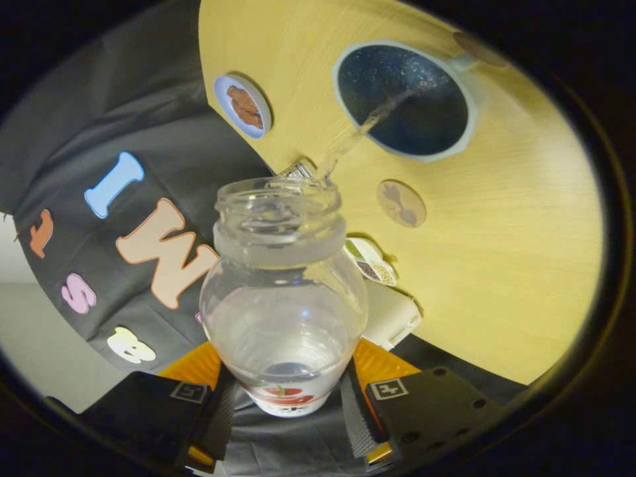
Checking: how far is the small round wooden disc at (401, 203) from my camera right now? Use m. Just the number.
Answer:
0.290
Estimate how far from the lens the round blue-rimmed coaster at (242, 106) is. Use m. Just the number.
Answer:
0.362
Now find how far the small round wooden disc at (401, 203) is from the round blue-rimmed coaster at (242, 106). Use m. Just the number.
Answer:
0.387
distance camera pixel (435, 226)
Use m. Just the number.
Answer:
0.264
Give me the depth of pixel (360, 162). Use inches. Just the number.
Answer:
12.0
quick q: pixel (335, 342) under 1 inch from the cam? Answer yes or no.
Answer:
no
